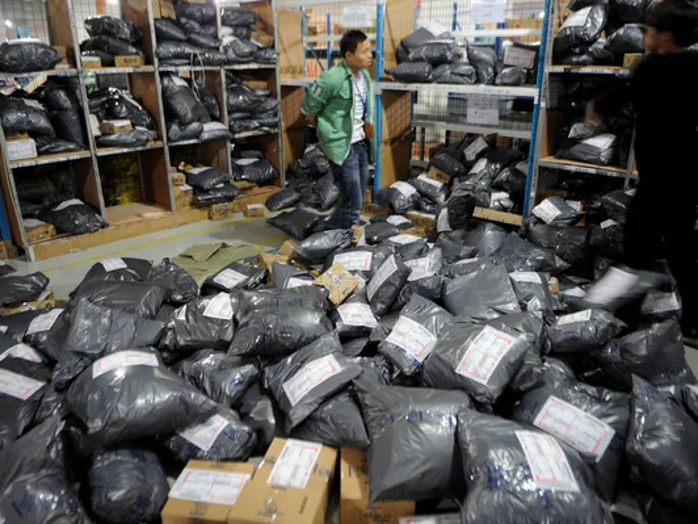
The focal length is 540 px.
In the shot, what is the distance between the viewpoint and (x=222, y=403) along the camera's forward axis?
2.18m

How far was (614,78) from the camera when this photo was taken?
13.1 feet

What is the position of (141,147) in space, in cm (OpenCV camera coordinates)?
(-189, -104, 485)

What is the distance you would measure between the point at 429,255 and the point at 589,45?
1932 millimetres

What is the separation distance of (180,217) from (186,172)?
534 mm

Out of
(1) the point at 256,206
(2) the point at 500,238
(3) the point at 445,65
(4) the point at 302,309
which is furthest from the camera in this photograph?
(1) the point at 256,206

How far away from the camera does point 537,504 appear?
1.48 m

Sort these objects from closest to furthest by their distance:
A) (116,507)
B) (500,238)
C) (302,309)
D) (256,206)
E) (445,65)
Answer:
(116,507)
(302,309)
(500,238)
(445,65)
(256,206)

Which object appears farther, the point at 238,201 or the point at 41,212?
the point at 238,201

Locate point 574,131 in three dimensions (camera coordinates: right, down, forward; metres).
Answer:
(1.63, -0.94, 3.92)

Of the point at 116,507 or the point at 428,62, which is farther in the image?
the point at 428,62

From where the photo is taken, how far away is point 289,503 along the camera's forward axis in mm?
1757

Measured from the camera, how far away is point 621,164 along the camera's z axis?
377 cm

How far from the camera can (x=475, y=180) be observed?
444cm

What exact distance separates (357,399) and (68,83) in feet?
13.6

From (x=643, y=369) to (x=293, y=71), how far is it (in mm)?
5308

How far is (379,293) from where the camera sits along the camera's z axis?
2782mm

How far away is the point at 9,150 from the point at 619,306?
14.4 feet

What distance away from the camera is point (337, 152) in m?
4.04

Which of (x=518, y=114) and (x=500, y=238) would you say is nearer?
(x=500, y=238)

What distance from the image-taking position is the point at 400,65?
4640 millimetres

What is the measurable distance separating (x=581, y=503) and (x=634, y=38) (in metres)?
3.06

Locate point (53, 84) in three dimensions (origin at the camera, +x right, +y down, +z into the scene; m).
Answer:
(-2.53, -1.51, 4.55)
